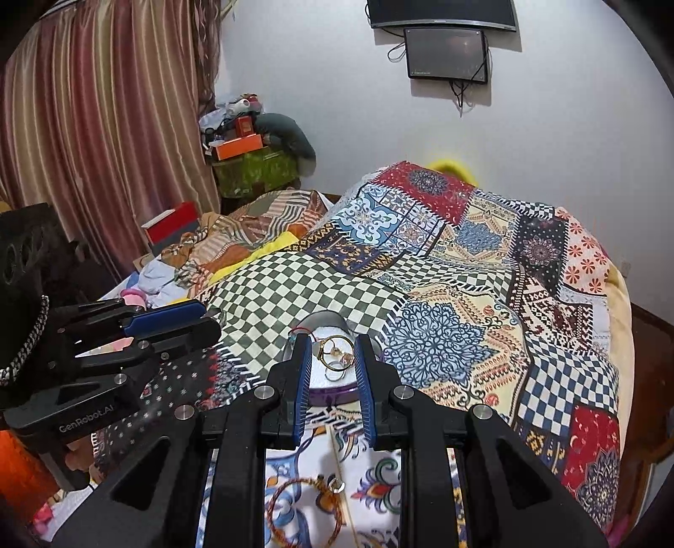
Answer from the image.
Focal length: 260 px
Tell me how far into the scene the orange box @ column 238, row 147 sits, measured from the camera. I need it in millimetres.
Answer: It's about 1323 mm away.
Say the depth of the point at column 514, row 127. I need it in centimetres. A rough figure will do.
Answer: It's about 83 cm away.
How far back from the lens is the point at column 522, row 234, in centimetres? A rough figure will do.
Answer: Maybe 50 cm.
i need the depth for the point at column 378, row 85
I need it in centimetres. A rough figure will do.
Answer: I'd estimate 110 cm.
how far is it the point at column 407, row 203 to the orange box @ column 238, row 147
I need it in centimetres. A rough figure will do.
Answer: That's roughly 120 cm.
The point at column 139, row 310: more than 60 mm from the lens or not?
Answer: Yes
